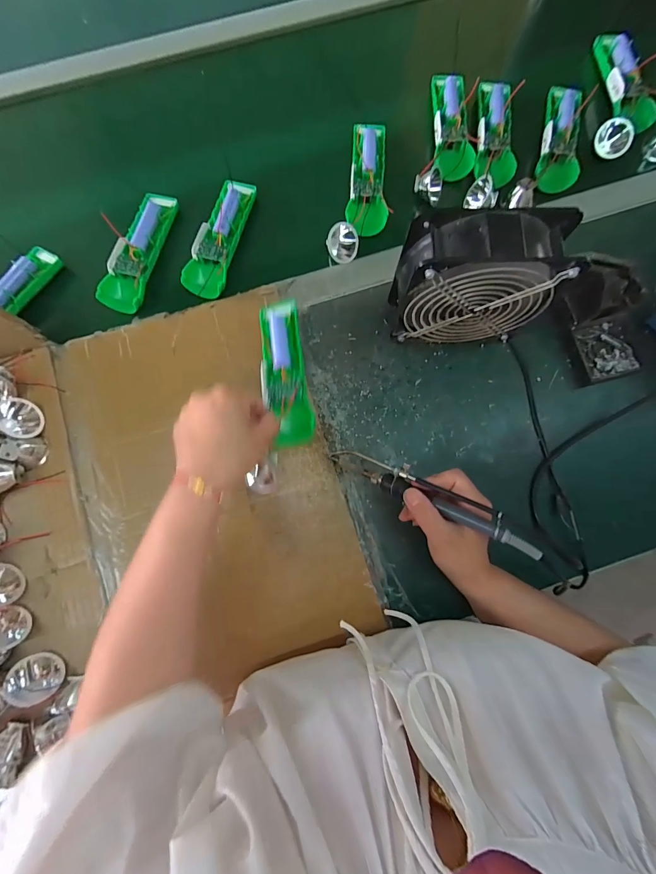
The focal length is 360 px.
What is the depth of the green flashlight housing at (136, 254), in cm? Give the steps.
Edge pixels: (157, 194), (113, 310)
Physical size: about 15.0 cm
Apparent size = sqrt((157 - 113)^2 + (310 - 194)^2) = 124 px
Distance = focal length * physical size / apparent size = 360 * 15.0 / 124 = 43.5 cm
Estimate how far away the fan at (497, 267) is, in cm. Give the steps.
Edge pixels: (395, 271), (580, 271)
Physical size: about 18.9 cm
Apparent size = 580 - 395 = 185 px
Distance = focal length * physical size / apparent size = 360 * 18.9 / 185 = 36.8 cm
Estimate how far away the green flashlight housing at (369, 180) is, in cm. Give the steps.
Edge pixels: (373, 125), (365, 237)
Physical size: about 14.1 cm
Apparent size = sqrt((373 - 365)^2 + (237 - 125)^2) = 112 px
Distance = focal length * physical size / apparent size = 360 * 14.1 / 112 = 45.3 cm
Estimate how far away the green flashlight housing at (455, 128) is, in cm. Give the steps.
Edge pixels: (450, 74), (455, 182)
Physical size: about 13.7 cm
Apparent size = sqrt((455 - 450)^2 + (182 - 74)^2) = 108 px
Distance = focal length * physical size / apparent size = 360 * 13.7 / 108 = 45.7 cm
